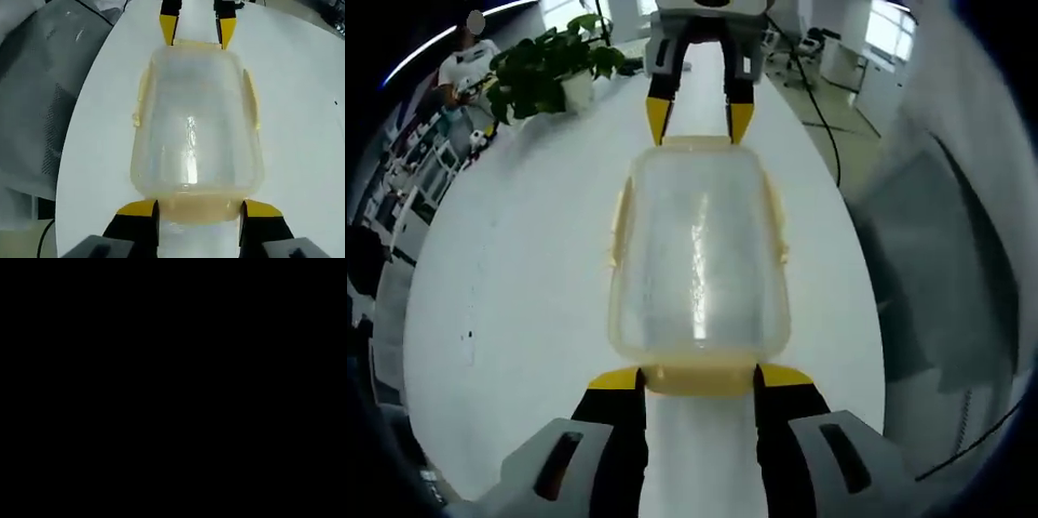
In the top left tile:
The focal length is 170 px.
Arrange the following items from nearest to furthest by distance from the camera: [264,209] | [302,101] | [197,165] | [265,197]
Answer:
[264,209] < [197,165] < [265,197] < [302,101]

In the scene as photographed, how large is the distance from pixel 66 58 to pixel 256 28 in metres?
0.51

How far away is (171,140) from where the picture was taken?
0.19 metres

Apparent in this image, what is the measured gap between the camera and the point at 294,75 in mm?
311

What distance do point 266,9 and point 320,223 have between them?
2.376 feet

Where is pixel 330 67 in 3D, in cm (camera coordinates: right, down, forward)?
(49.9, -19.0, 33.9)

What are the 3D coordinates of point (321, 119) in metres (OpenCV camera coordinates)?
(0.318, -0.014, 0.261)

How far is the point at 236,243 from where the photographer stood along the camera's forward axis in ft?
0.60

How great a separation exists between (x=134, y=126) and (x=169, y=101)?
0.260ft

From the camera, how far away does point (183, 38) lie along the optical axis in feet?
1.16

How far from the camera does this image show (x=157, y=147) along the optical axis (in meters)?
0.19

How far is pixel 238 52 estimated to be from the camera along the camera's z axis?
13.21 inches

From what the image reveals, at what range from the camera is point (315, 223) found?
0.585ft

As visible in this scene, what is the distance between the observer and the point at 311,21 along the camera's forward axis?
2.00 meters

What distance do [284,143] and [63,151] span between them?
1.218 ft

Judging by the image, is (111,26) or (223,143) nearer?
(223,143)

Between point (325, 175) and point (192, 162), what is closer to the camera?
point (192, 162)

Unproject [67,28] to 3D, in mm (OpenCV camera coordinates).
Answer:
(-244, -212, 276)

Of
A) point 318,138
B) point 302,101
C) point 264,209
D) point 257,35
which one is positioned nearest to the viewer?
point 264,209

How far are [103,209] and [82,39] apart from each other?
359 mm

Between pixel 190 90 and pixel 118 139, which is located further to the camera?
pixel 118 139

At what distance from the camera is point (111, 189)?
221 mm

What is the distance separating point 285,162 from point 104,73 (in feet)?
1.21
